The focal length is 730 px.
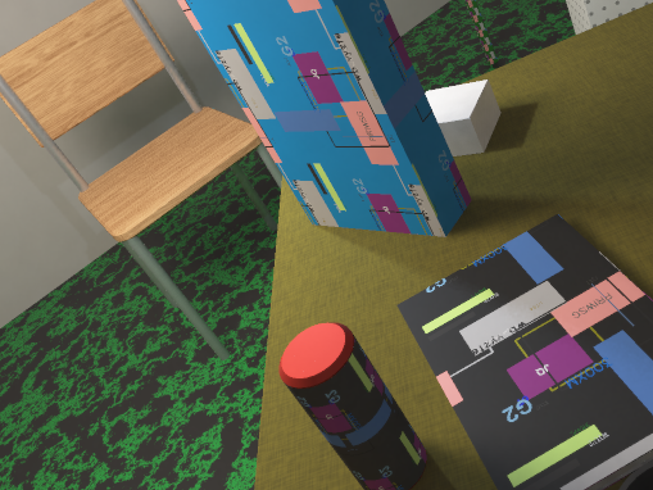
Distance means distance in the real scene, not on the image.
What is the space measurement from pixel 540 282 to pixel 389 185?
18.8cm

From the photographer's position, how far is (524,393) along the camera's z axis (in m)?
0.520

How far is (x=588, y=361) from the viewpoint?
514 millimetres

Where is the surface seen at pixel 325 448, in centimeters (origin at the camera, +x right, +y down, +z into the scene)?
(0.0, 16.1, 58.6)

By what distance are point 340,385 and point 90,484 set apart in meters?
1.571

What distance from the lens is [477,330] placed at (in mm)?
588

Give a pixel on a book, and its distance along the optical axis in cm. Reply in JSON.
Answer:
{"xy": [563, 370], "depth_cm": 51.8}

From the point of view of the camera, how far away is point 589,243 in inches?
23.77

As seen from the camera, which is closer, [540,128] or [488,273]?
[488,273]

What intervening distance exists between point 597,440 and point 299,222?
481 mm

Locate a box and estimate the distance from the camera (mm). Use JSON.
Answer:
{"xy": [466, 116], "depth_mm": 783}

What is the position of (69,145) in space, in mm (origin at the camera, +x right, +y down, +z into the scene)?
(-896, -351, 2626)

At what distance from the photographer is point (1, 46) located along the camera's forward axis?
2.429 meters

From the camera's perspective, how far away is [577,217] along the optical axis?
65.0 centimetres

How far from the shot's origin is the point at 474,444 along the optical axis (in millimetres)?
508

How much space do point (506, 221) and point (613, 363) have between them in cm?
22.1

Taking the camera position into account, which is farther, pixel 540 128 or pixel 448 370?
pixel 540 128

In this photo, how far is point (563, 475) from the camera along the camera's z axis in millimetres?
459

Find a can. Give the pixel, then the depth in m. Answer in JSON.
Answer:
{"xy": [353, 409], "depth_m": 0.465}
